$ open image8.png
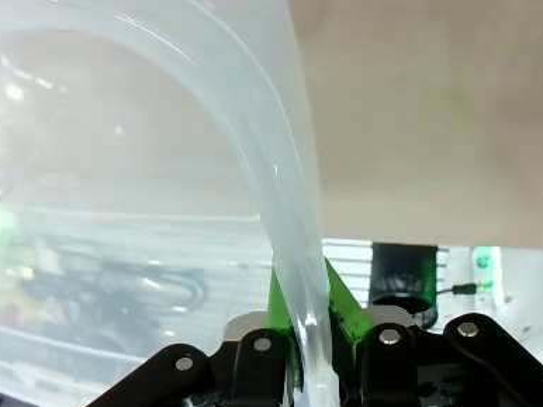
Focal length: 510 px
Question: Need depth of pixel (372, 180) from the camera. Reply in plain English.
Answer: Pixel (372, 180) sits 34.4cm from the camera.

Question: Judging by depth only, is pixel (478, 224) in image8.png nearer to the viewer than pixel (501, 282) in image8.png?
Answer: Yes

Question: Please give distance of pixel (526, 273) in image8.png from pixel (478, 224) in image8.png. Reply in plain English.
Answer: Taking depth into account, pixel (526, 273) in image8.png and pixel (478, 224) in image8.png are 17.2cm apart.

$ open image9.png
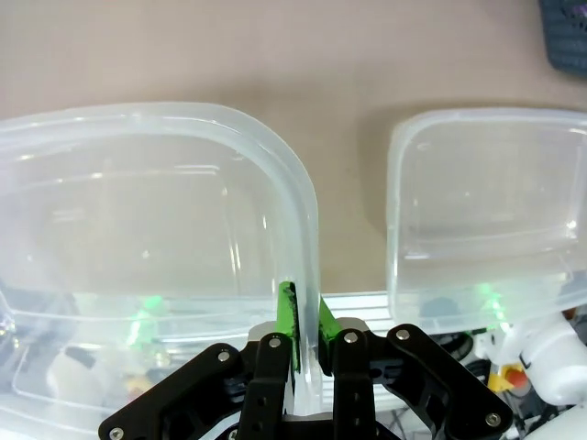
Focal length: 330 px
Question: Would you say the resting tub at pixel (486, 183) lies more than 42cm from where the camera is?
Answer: No

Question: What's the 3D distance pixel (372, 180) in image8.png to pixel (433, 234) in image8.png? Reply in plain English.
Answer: From pixel (372, 180) in image8.png to pixel (433, 234) in image8.png it is 7.0cm.

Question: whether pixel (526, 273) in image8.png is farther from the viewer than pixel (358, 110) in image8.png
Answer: Yes

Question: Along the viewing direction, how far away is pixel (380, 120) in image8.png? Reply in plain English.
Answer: The camera sees pixel (380, 120) in image8.png at a depth of 30.8cm.

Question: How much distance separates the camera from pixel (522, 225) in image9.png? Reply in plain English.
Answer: From where the picture was taken, pixel (522, 225) in image9.png is about 34.7cm away.

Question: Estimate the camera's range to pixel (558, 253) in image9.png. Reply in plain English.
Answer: The depth of pixel (558, 253) in image9.png is 36.0cm.

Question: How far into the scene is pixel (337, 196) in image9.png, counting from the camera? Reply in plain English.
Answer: Looking through the camera, pixel (337, 196) in image9.png is about 34.9cm away.

